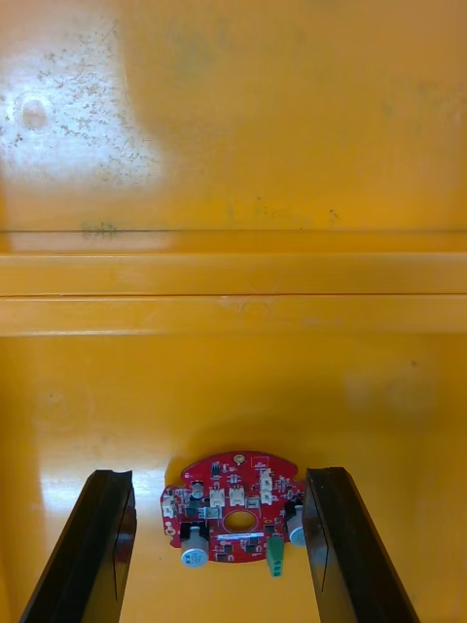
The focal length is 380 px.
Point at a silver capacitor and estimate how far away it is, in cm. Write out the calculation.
Location: (194, 552)
Edge pixels: (181, 547), (208, 547)
Apparent size = 208 - 181 = 27 px
Physical size ≈ 1.5 cm
Distance = focal length × physical size / apparent size = 380 × 1.5 / 27 = 21.1 cm
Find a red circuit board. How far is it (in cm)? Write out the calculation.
Location: (260, 485)
Edge pixels: (161, 506), (283, 506)
Apparent size = 283 - 161 = 122 px
Physical size ≈ 7.0 cm
Distance = focal length × physical size / apparent size = 380 × 7.0 / 122 = 21.8 cm
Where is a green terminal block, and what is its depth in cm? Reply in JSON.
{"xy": [274, 548], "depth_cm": 22.9}
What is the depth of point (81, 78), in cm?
17.7
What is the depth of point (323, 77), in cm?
18.1
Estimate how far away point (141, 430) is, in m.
0.22
